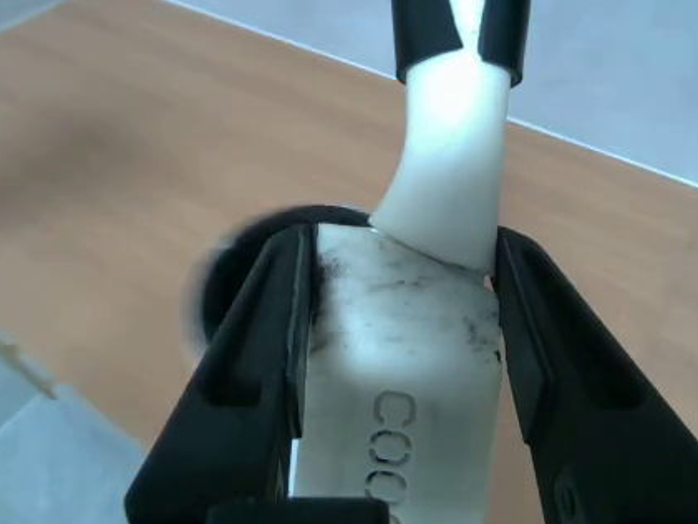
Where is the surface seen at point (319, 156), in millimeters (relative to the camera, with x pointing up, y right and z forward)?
(146, -42, 749)

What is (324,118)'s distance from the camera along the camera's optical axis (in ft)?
2.59

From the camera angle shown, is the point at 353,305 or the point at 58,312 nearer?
the point at 353,305

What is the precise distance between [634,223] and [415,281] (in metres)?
0.60

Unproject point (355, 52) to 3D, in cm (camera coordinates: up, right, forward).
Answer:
(32.3, 1.0, 82.5)

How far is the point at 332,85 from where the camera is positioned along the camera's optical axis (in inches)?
32.49

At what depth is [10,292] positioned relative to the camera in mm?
617

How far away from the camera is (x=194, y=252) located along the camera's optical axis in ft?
2.10

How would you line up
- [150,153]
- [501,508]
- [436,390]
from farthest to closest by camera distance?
[150,153]
[501,508]
[436,390]

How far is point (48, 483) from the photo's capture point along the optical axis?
133.6 centimetres

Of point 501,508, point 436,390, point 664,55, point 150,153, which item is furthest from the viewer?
point 150,153

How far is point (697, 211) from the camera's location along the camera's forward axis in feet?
2.07

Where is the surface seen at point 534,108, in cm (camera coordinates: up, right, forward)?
(20.4, 24.7, 70.9)

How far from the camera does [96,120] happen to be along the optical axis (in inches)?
32.79

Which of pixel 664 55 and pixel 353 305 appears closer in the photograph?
pixel 353 305

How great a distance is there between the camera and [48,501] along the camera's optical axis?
51.58 inches

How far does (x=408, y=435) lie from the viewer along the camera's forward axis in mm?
133

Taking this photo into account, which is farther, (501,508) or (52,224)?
(52,224)

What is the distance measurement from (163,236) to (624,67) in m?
0.58

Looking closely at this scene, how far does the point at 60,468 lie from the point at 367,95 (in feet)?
3.94

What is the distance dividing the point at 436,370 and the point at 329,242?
0.149 feet

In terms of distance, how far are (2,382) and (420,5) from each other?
141.5cm

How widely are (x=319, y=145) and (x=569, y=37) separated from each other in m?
0.35
